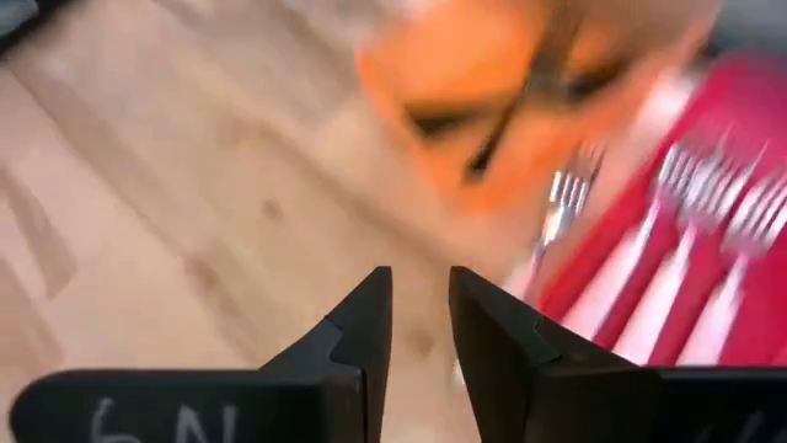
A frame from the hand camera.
Q: How far is the fingertip position from the pale-handled silver fork @ <560, 198>?
A: 192 millimeters
